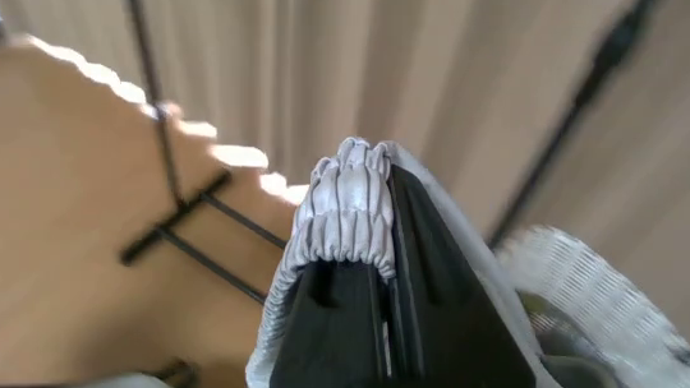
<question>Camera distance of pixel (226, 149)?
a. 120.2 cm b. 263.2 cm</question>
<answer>a</answer>
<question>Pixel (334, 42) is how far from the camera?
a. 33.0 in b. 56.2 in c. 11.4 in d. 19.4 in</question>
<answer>a</answer>
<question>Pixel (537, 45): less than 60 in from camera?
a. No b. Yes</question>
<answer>b</answer>
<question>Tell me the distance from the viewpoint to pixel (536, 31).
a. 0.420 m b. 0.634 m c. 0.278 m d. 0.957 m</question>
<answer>b</answer>
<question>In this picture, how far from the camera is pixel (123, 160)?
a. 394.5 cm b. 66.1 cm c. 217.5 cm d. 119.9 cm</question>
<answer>d</answer>
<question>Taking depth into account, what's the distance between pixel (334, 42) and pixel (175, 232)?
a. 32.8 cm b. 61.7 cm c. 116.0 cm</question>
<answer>b</answer>
